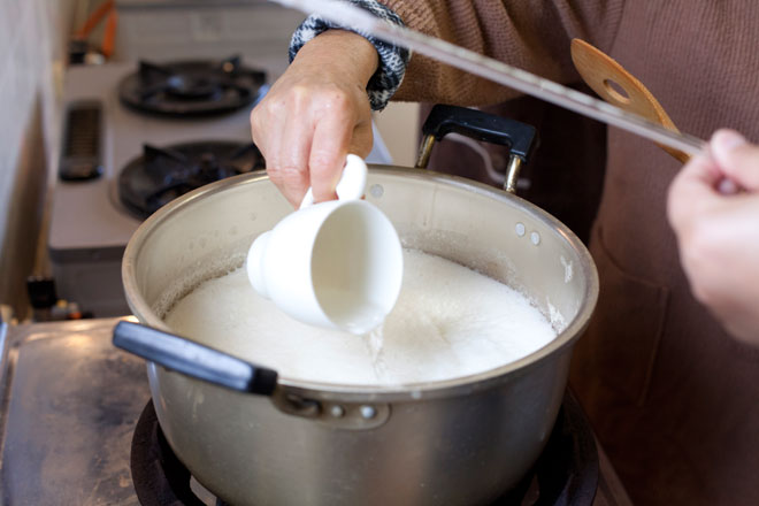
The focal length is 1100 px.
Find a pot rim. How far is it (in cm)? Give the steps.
Pixel: (398, 389)
Edges: (122, 261), (588, 320)
Span in the image = √((588 − 122)² + (320 − 261)²) = 470 px
Physical span ≈ 33.6 cm
Depth = focal length × physical span / span in the image = 1100 × 33.6 / 470 = 78.6 cm
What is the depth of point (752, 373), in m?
1.075
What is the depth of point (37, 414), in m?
1.026
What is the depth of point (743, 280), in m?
0.706
